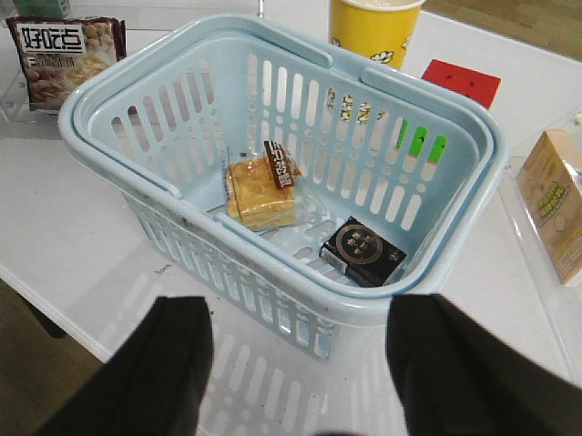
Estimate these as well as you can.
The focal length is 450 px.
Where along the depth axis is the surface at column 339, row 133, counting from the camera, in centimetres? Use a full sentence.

From where the picture was taken, the surface at column 339, row 133 is about 46.1 centimetres away.

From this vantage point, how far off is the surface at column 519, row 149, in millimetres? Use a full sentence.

The distance from the camera to the surface at column 519, row 149 is 556 millimetres.

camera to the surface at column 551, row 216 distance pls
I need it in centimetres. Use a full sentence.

The camera sees the surface at column 551, row 216 at a depth of 49.1 centimetres.

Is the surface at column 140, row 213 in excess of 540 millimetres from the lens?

nope

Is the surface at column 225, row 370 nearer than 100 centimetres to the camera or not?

yep

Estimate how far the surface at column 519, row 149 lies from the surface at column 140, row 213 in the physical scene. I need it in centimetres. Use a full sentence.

A string stretched from the surface at column 140, row 213 to the surface at column 519, row 149 would measure 45.0 centimetres.

